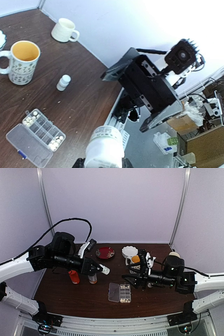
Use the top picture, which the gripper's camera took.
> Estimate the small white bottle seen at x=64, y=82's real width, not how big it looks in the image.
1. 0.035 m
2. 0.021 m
1.
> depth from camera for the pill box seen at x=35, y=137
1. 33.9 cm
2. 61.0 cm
1.
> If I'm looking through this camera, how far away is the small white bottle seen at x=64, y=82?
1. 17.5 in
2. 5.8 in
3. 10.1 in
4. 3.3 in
1.
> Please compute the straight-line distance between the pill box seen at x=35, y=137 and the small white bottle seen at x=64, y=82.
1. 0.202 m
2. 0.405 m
1.
